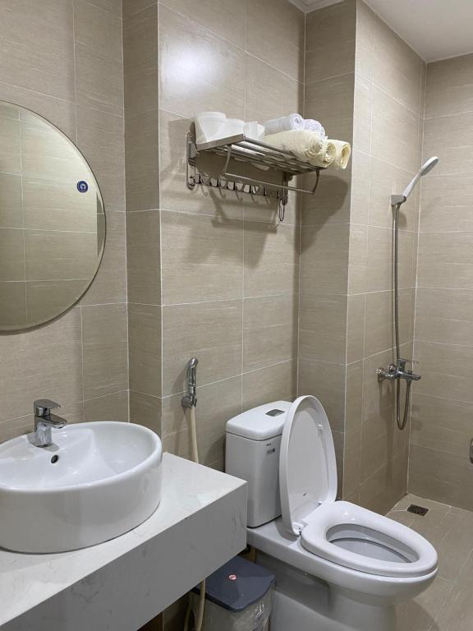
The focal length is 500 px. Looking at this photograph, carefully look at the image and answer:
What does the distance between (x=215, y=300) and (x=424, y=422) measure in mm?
1729

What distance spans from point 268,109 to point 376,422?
1598mm

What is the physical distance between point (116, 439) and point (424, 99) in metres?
2.46

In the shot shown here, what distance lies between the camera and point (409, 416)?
9.80ft

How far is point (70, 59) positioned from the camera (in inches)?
61.2

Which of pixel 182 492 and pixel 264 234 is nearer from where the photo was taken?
pixel 182 492

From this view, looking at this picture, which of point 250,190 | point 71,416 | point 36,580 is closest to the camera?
point 36,580

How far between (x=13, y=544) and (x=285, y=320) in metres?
1.47

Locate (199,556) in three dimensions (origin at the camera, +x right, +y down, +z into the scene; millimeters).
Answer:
(-100, 647, 1354)

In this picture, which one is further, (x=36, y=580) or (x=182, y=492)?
(x=182, y=492)

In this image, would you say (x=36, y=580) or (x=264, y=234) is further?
(x=264, y=234)

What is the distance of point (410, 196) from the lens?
2740 millimetres

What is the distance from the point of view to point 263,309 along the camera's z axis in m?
2.16

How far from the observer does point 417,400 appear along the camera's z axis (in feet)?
9.71

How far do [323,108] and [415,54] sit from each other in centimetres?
80

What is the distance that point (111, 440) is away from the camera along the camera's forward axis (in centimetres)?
151

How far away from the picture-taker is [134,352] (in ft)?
5.89

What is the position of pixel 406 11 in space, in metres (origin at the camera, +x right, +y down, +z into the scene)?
(0.76, -1.35, 2.24)

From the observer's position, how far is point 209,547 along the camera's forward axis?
139 centimetres

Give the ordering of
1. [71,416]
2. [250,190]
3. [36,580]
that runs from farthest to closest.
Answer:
1. [250,190]
2. [71,416]
3. [36,580]

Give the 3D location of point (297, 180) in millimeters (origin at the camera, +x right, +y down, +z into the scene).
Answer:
(280, -619, 2311)

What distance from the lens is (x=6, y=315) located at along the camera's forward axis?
1455 millimetres

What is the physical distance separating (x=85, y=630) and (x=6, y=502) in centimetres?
32
